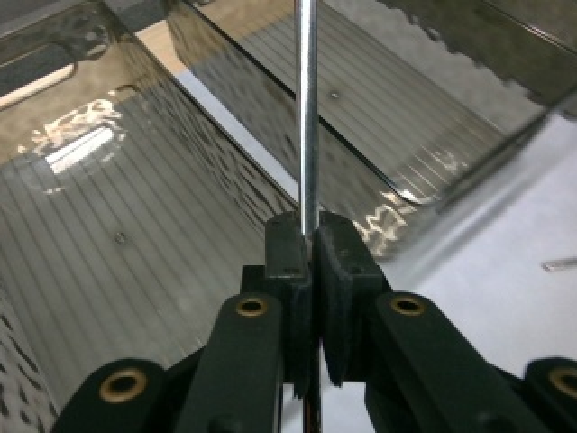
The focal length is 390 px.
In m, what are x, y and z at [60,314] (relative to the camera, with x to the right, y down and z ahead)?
(-0.136, 0.059, 0.227)

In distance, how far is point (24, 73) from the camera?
0.869ft

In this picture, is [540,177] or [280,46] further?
[280,46]

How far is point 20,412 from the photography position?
16.9 cm

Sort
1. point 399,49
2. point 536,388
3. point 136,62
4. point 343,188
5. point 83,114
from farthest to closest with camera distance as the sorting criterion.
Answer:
point 399,49 → point 83,114 → point 136,62 → point 343,188 → point 536,388

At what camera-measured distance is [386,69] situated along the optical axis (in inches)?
13.00

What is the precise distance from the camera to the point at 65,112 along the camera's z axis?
0.985ft

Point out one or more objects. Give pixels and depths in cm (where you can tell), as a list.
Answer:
- rod [307,109]
- ribbed bin floor [100,271]: 24.1 cm

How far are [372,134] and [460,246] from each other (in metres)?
0.102

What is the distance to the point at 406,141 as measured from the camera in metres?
0.294

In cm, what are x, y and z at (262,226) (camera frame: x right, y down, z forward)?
(-1.6, 0.6, 24.3)

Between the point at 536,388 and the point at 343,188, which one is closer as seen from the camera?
the point at 536,388

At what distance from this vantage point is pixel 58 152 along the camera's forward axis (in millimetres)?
285

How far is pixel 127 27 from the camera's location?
0.242 meters

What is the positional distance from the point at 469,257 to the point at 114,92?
292mm

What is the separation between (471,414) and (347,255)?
0.041 m

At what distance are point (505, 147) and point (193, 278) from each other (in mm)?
186

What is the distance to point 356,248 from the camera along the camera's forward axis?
3.44 inches
